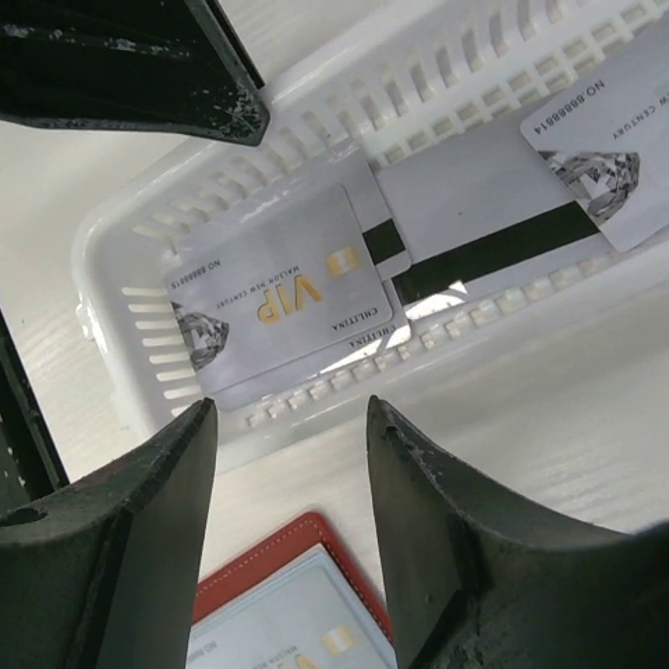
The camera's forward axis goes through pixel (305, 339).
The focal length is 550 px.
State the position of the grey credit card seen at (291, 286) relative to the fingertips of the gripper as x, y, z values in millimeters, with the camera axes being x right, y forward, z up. -1, 65, 41
